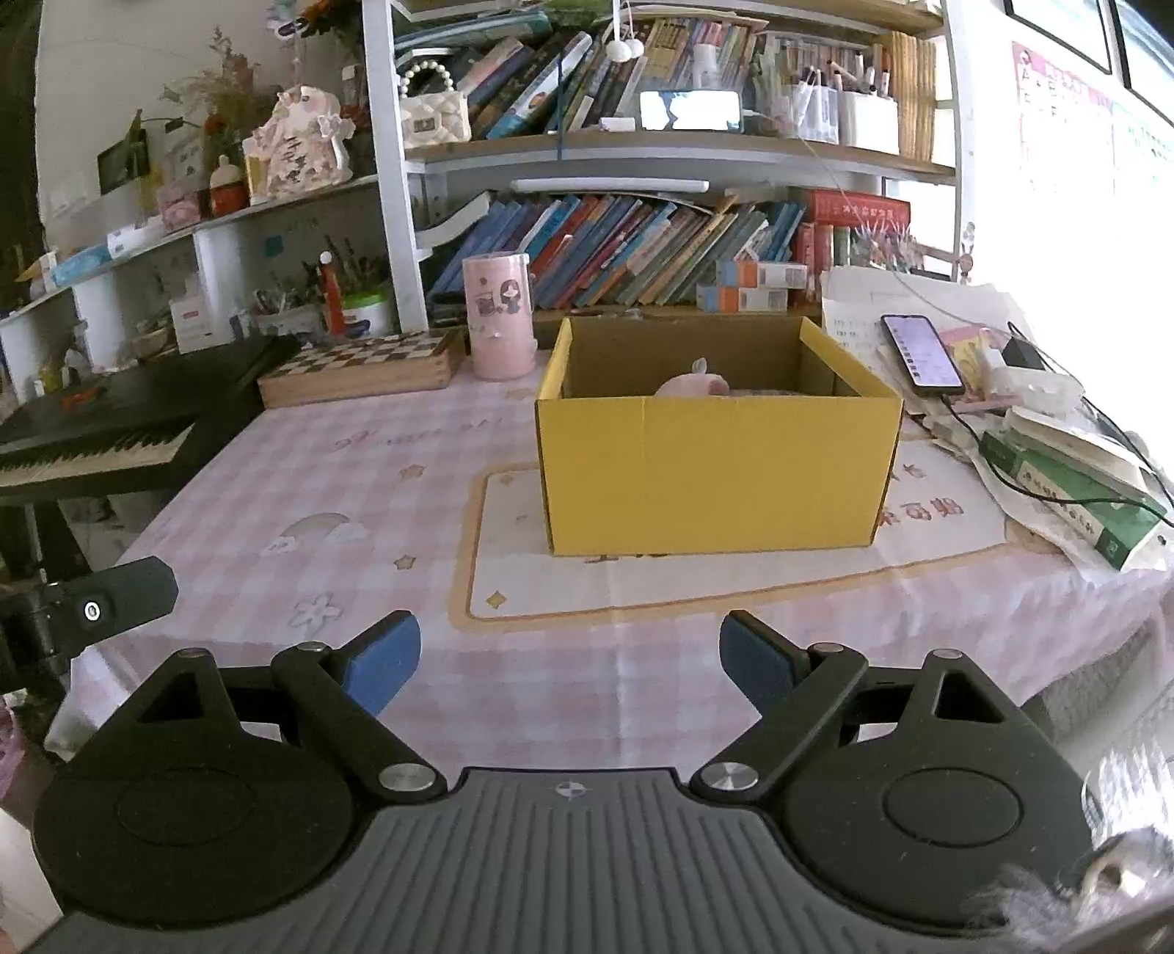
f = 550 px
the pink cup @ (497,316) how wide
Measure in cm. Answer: Just about 8.5 centimetres.
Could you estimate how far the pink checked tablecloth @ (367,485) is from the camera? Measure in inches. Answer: It's about 19.8 inches away.
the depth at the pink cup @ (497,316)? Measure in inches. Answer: The camera is 26.7 inches from the pink cup @ (497,316).
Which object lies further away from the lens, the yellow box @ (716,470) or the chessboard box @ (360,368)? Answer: The chessboard box is deeper.
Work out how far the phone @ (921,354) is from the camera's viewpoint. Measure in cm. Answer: Its depth is about 58.2 centimetres.
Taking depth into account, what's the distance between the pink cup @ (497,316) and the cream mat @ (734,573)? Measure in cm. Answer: Somewhere around 46.7 centimetres.
